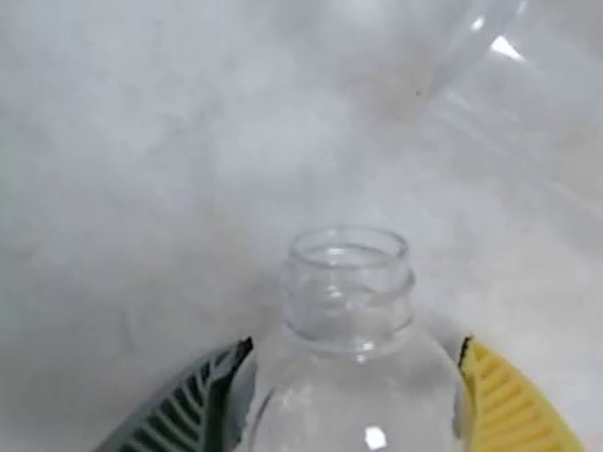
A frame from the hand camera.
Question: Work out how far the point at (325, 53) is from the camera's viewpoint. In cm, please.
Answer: 11.8 cm.

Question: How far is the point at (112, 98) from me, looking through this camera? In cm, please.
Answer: 12.3 cm.

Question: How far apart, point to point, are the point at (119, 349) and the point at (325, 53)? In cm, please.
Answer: 7.6 cm.

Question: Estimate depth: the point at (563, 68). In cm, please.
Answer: 11.7 cm.

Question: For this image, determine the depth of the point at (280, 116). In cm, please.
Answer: 12.1 cm.

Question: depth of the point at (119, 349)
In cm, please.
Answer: 13.6 cm.

